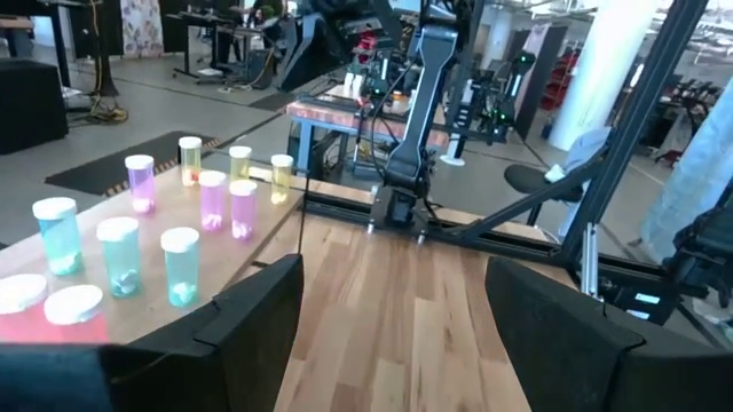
gripper move toward the white cap at pixel (x=24, y=291) = 21 centimetres to the left, 6 centimetres down and 9 centimetres forward
